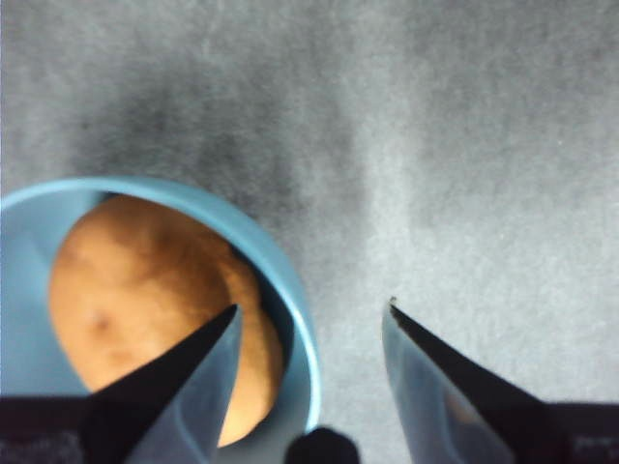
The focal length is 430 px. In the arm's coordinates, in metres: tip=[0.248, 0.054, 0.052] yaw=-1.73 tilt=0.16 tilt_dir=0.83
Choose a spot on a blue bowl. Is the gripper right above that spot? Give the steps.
Blue bowl: pixel (40, 213)
Where the gripper would land: (316, 314)
Gap right in the image ≈ -0.081 m
Gap up in the image ≈ 0.031 m
Image right, in the arm's axes = (cos(yaw), sin(yaw)) = (cos(-1.73), sin(-1.73)) = (-0.159, -0.987)
Image up, in the arm's axes = (-sin(yaw), cos(yaw)) = (0.987, -0.159)
Move = gap right × image right + gap up × image up = -0.081 × (-0.159, -0.987) + 0.031 × (0.987, -0.159) = (0.043, 0.075) m
Target = tip + move = (0.248, 0.054) + (0.043, 0.075) = (0.291, 0.129) m
Distance to move = √(0.043² + 0.075²) = 0.086 m
Lined up (within 0.02 m)? 0.086 ≥ 0.02, so no
